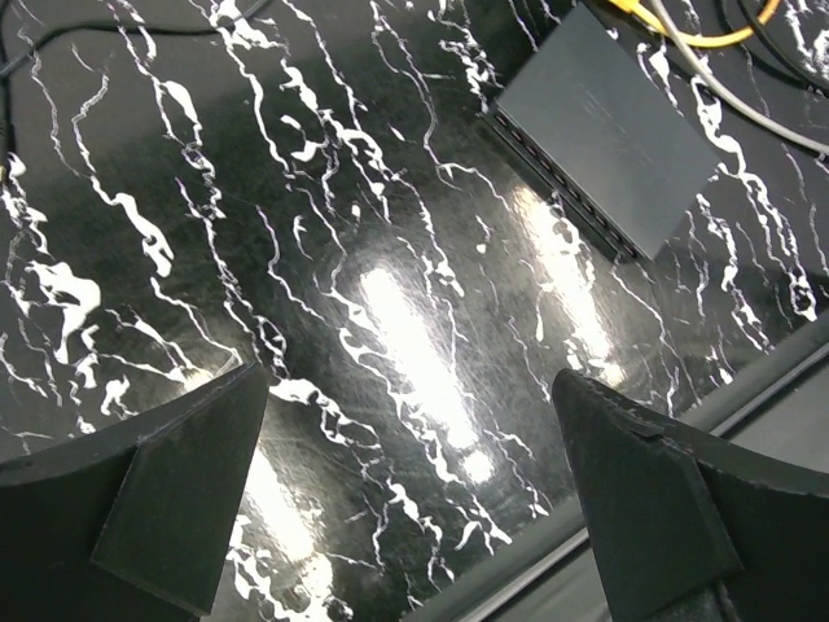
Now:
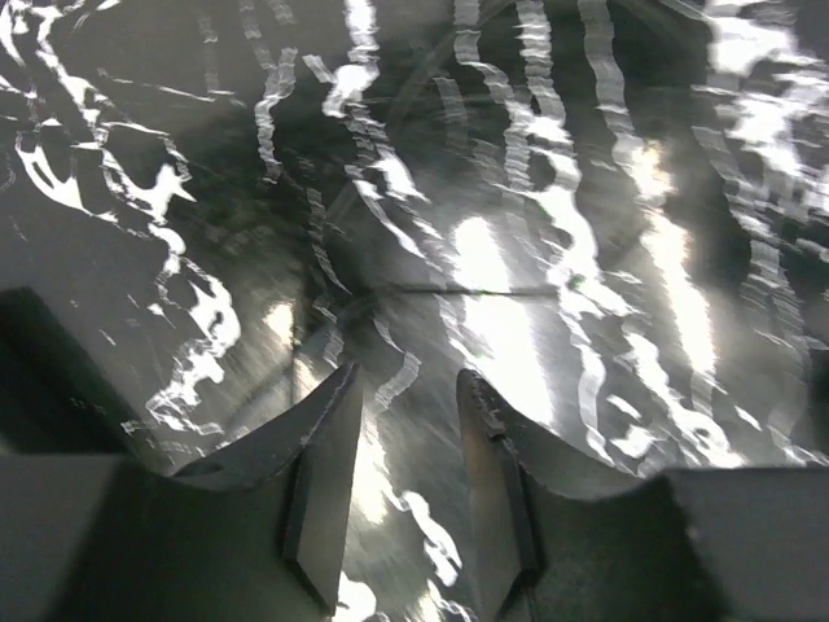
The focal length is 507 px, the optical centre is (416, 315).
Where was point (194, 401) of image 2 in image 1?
out of view
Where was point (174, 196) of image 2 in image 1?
out of view
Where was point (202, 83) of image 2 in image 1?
out of view
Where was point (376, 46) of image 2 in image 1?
out of view
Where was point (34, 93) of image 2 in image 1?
out of view
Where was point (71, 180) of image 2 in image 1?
out of view
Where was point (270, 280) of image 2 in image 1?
out of view
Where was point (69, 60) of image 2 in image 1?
out of view
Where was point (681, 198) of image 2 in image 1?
out of view
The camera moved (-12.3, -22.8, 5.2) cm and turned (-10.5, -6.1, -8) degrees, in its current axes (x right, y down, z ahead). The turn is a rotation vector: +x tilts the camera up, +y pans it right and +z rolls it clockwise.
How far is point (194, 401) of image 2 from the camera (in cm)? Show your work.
In image 1: out of view, so can't triangulate
Depth ≈ 21.2 cm
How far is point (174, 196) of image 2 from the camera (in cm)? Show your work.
In image 1: out of view, so can't triangulate
Depth ≈ 19.2 cm
